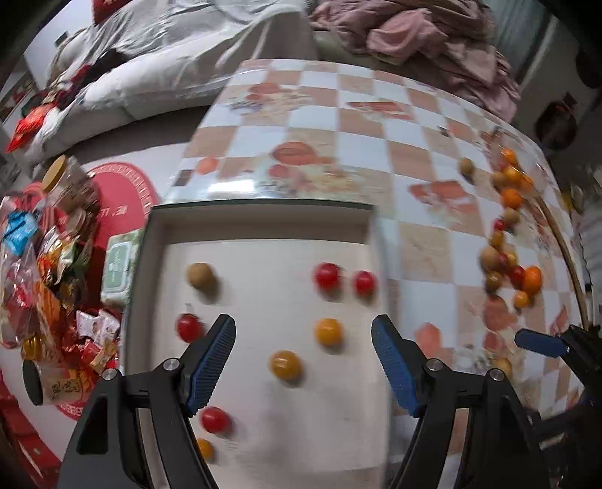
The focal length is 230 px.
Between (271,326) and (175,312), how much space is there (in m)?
0.090

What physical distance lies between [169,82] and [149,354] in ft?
3.639

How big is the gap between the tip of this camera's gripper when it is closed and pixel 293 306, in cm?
6.0

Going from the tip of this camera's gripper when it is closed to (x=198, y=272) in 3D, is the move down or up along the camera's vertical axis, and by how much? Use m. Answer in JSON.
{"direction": "up", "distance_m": 0.022}

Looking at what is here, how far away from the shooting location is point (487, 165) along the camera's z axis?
0.894 ft

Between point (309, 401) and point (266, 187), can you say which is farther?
point (266, 187)

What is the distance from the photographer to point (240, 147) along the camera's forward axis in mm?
256

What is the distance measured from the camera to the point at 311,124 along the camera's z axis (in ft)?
0.900

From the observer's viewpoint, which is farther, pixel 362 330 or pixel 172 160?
pixel 172 160

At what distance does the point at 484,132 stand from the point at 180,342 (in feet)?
1.924

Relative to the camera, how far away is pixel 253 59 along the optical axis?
0.349m

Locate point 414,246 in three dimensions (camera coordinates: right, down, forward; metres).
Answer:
(0.113, -0.010, 0.216)

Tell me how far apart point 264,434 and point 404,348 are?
0.144 m

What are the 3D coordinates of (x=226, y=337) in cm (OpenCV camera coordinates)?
(-3.6, 3.8, 10.1)

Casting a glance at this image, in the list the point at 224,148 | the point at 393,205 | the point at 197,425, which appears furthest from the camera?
the point at 224,148

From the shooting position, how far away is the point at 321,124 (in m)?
0.275

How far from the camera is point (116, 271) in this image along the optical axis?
12.94 inches

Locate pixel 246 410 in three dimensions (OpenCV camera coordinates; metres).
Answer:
(-0.046, 0.125, 0.155)

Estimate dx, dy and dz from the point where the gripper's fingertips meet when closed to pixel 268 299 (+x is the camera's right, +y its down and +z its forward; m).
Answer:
(-0.029, 0.001, 0.060)

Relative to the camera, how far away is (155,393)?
55mm

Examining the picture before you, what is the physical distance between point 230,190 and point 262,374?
0.183 meters

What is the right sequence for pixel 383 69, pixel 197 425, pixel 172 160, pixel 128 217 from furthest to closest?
pixel 172 160, pixel 383 69, pixel 128 217, pixel 197 425

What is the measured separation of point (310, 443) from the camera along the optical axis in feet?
0.480

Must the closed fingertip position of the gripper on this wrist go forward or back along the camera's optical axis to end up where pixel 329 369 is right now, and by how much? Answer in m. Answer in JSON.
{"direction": "forward", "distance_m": 0.041}

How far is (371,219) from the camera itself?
197 mm

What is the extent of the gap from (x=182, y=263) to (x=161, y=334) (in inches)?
2.76

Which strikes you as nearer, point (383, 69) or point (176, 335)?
point (176, 335)
